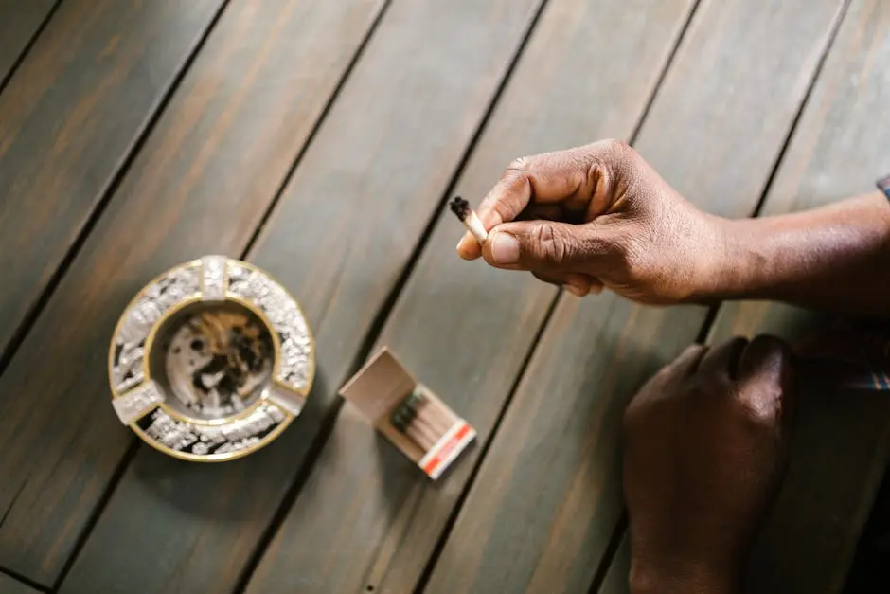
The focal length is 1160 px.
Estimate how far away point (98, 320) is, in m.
0.769
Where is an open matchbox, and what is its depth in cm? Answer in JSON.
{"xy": [408, 414], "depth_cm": 74.9}
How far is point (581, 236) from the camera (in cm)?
65.7
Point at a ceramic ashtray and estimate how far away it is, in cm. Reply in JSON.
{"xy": [210, 360], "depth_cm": 74.9}
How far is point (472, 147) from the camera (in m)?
0.793
